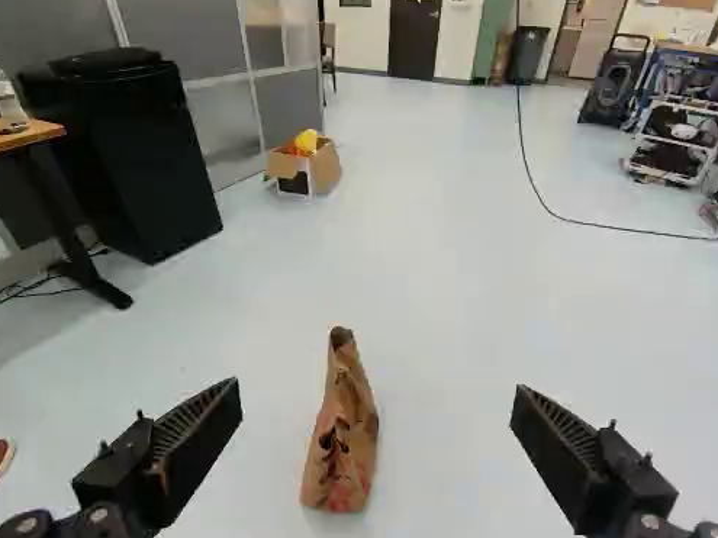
Query: camera to the surface at column 467, row 427 distance pls
Use cm.
Result: 101.6 cm.
Query: Estimate, in the real 3D scene, the distance from the grocery bag near column 341, row 444 to the cardboard box near column 308, row 168. Use cm.
Result: 192.7 cm.
Query: which one is more distant the cardboard box near column 308, row 168 or the surface at column 270, row 403
Result: The cardboard box near column 308, row 168.
Query: Which is the closer of the two, the surface at column 580, row 367 or the grocery bag near column 341, row 444?
Result: The grocery bag near column 341, row 444.
Query: Say the depth of the surface at column 385, row 58. Use cm.
Result: 773.6 cm.
